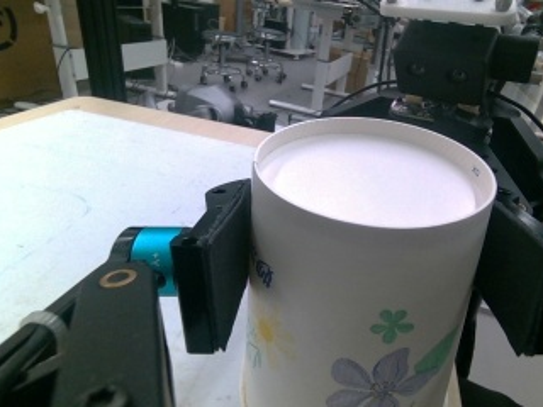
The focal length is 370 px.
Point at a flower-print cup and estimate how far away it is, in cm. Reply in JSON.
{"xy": [372, 190], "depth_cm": 8.7}
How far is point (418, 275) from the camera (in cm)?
7.7
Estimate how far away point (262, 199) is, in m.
0.083
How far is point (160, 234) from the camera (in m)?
0.082
